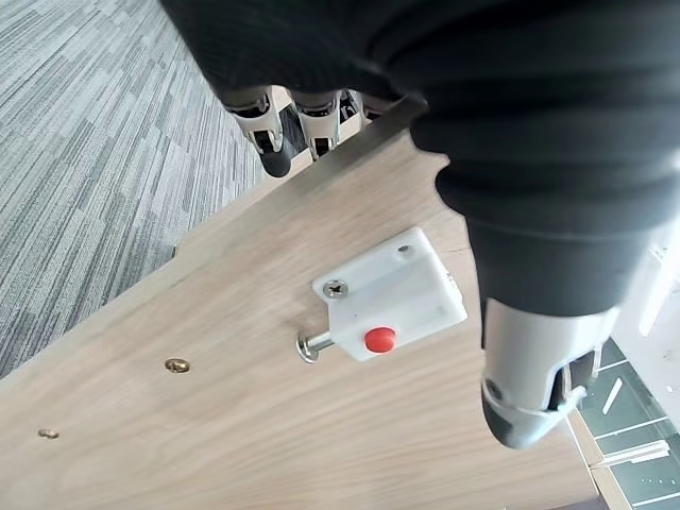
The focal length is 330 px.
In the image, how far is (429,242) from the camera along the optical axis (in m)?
0.133

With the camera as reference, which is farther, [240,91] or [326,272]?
[326,272]

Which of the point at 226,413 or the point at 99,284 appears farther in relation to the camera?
the point at 99,284

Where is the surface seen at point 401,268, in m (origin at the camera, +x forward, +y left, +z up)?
(0.134, -0.021, 0.002)

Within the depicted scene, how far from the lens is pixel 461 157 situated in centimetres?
6.3

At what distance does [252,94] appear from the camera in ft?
0.378

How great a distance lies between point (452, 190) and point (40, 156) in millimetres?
1129

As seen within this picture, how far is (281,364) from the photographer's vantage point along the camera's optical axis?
7.16 inches

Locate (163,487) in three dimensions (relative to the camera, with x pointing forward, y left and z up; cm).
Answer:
(28.2, 15.7, -18.1)

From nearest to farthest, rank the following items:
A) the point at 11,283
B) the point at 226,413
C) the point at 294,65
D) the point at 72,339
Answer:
the point at 294,65
the point at 72,339
the point at 226,413
the point at 11,283

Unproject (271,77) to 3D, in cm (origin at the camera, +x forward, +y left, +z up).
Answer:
(8.6, 2.0, 5.1)

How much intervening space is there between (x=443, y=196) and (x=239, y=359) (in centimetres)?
14.5

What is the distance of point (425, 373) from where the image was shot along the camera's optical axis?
20.6 cm

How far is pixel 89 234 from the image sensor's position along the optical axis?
0.844 meters

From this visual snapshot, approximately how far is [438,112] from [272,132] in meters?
0.093

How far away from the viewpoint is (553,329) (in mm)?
71

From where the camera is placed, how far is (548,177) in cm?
5.5

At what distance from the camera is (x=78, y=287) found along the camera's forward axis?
768 mm

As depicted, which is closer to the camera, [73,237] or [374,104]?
[374,104]

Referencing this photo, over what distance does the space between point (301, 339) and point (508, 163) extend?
13.3cm

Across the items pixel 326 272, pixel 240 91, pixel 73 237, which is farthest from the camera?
pixel 73 237

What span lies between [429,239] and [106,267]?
0.956 metres

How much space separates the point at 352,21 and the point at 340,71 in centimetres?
2.1
